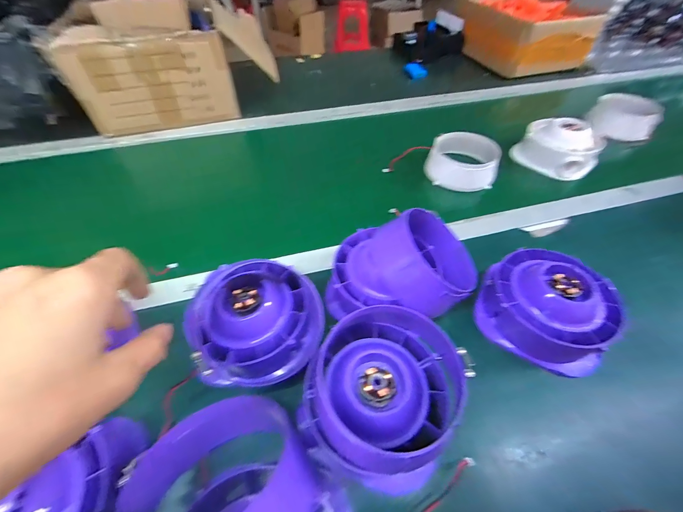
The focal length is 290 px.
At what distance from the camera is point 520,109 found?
0.898 metres

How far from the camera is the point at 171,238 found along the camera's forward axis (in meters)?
0.719

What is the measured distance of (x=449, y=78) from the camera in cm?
95.6

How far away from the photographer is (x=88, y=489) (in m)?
0.221

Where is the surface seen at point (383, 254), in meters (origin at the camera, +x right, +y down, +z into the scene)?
(0.048, -0.002, 0.325)

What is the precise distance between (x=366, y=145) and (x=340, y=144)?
6.7 cm

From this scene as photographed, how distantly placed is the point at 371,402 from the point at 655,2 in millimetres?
1592

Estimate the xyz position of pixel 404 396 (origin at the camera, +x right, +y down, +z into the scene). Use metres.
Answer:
(0.054, 0.120, 0.248)

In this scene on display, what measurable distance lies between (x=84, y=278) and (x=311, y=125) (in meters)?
0.658

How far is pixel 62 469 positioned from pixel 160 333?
15.6 centimetres

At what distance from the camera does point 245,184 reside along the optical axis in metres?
0.765

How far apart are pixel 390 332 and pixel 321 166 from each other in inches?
21.54

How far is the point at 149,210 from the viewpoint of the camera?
0.685 meters

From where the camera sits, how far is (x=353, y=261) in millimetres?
351

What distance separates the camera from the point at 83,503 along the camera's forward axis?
0.217 meters

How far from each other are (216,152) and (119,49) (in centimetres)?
24.4

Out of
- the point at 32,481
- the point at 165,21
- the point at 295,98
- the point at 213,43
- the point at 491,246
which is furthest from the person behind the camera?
the point at 295,98

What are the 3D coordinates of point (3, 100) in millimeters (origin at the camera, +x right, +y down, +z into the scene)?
(-597, -275, 513)

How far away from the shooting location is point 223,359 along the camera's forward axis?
28.6 cm

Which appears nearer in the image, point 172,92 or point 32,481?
point 32,481

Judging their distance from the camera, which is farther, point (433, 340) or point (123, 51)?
point (123, 51)

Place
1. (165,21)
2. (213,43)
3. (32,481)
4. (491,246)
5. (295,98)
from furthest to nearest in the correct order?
(295,98) → (165,21) → (213,43) → (491,246) → (32,481)

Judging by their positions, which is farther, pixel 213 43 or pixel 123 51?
pixel 213 43
